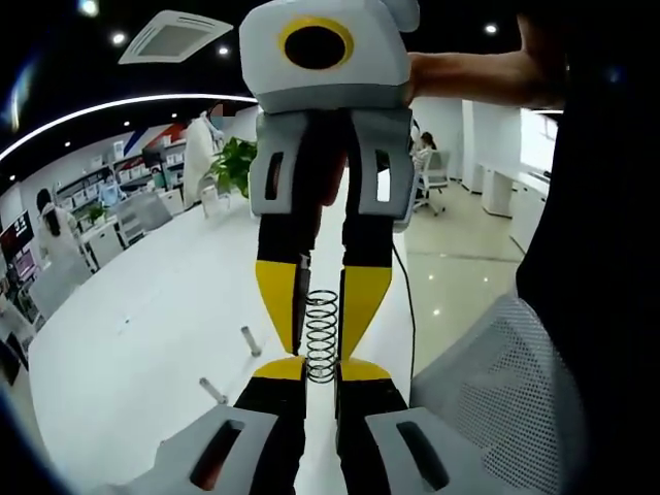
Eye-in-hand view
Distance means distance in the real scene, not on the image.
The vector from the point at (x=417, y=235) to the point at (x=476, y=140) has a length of 289.2 centimeters.
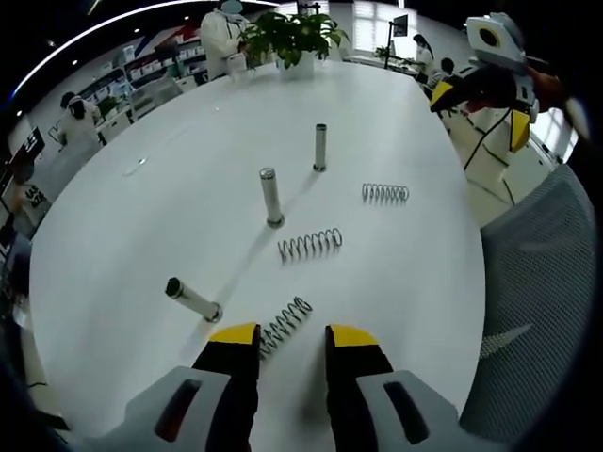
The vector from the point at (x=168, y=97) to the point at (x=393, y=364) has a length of 274.3 centimeters.
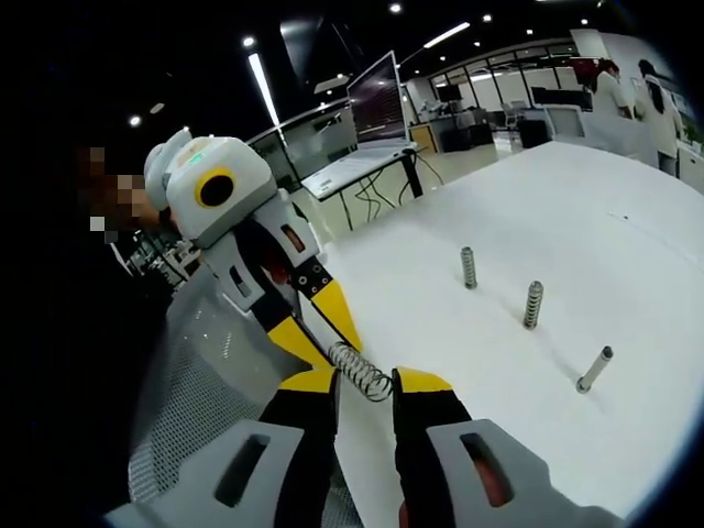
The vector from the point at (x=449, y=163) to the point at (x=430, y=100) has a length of 227.2 centimeters.
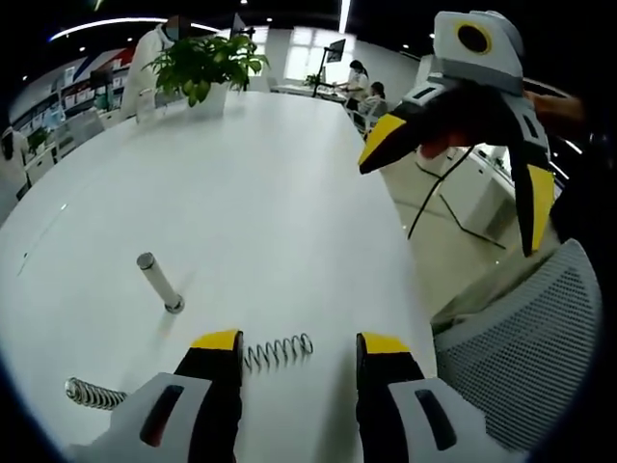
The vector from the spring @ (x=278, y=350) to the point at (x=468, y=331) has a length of 16.0 centimeters.
